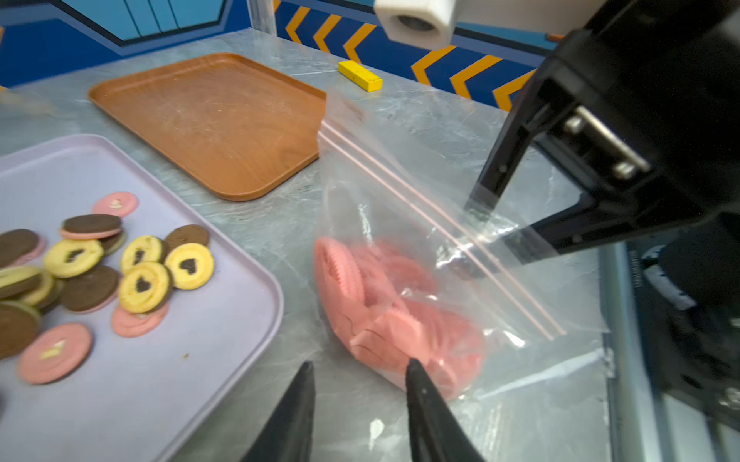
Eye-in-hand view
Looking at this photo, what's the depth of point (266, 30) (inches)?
Roughly 24.7in.
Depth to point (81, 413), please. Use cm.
Roughly 13.6cm.
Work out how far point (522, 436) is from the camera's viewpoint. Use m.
Roughly 0.150m.
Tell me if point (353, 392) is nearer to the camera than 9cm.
No.
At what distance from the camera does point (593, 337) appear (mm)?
Roughly 192mm.
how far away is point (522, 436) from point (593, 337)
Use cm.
Roughly 9.7cm.
